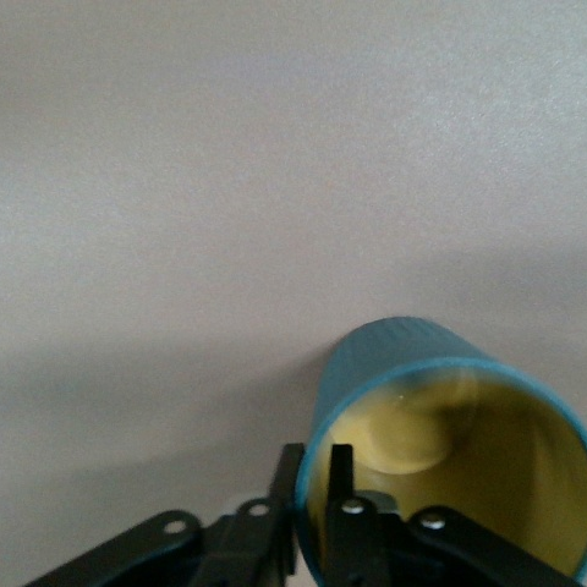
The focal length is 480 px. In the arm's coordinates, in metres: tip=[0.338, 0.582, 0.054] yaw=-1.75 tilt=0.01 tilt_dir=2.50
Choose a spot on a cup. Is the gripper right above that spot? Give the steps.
Cup: at (482, 453)
Going straight down, the gripper lands at: (319, 467)
Gap right in the picture ≈ 0.065 m
Gap up in the picture ≈ -0.010 m, after correcting for the viewing angle (in raw pixels, the point is above the landing spot)
Picture right, in the arm's axes = (cos(yaw), sin(yaw)) = (cos(-1.75), sin(-1.75)) = (-0.178, -0.984)
Picture up, in the arm's axes = (-sin(yaw), cos(yaw)) = (0.984, -0.178)
Move = gap right × picture right + gap up × picture up = 0.065 × (-0.178, -0.984) + (-0.010) × (0.984, -0.178) = (-0.021, -0.062) m
Goal = tip + move = (0.338, 0.582) + (-0.021, -0.062) = (0.317, 0.520) m
Distance to move = √((-0.021)² + (-0.062)²) = 0.065 m
Lined up (within 0.02 m)? 0.065 ≥ 0.02, so no
